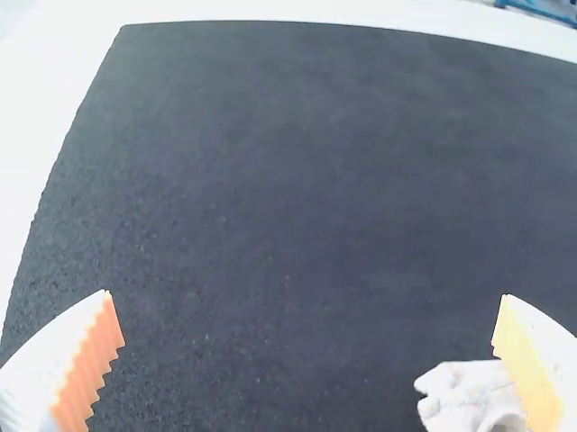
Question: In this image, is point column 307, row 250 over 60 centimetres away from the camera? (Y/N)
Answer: N.

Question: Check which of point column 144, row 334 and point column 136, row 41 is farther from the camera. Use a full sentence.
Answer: Comparing point column 144, row 334 with point column 136, row 41, the object at greater depth is point column 136, row 41.

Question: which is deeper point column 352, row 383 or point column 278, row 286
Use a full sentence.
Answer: From the camera's viewpoint, the farther of point column 352, row 383 and point column 278, row 286 is point column 278, row 286.

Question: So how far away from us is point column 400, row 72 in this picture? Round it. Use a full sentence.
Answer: Point column 400, row 72 lies at roughly 61 centimetres from the camera.

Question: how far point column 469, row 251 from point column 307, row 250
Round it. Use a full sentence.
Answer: A string stretched from point column 469, row 251 to point column 307, row 250 would measure 14 centimetres.

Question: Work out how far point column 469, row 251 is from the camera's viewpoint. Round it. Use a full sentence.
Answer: The camera is separated from point column 469, row 251 by 41 centimetres.

